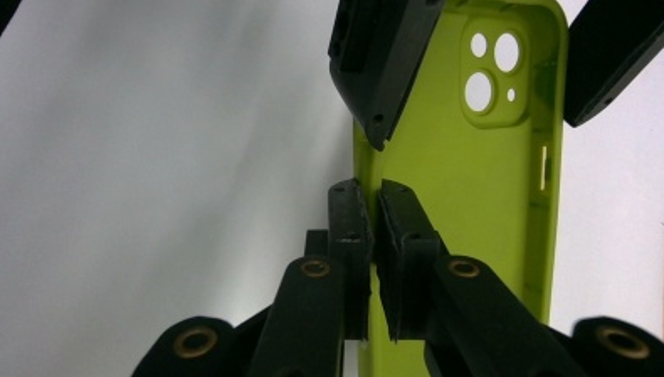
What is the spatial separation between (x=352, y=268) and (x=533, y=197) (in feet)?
0.259

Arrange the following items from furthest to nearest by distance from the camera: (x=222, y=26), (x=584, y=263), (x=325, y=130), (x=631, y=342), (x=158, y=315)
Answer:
1. (x=584, y=263)
2. (x=325, y=130)
3. (x=222, y=26)
4. (x=158, y=315)
5. (x=631, y=342)

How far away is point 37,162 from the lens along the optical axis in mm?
119

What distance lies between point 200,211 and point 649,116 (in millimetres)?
443

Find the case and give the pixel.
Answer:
(486, 206)

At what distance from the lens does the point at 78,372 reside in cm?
11.9

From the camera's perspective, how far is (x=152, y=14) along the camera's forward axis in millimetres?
141

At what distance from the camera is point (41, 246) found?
117mm

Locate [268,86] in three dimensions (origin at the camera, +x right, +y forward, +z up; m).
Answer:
(-0.028, 0.162, 0.045)

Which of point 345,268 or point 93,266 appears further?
point 93,266

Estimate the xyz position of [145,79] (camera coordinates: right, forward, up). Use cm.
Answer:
(-7.0, 13.8, 4.1)

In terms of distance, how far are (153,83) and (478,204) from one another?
0.124 meters

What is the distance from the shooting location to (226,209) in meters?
0.148

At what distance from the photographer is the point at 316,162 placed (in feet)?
0.562

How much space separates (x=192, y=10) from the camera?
14.9 centimetres

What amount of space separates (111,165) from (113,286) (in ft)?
0.138

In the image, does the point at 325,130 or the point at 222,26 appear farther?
the point at 325,130

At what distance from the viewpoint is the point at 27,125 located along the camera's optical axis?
0.118 metres
